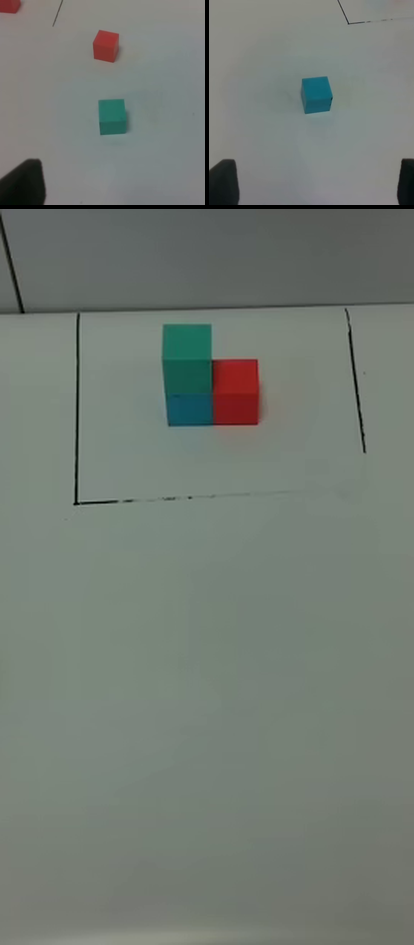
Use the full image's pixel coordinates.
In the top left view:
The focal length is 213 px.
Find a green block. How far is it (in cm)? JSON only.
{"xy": [112, 116], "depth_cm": 28.5}
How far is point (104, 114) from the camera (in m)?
0.286
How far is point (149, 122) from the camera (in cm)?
31.5
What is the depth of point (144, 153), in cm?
28.6
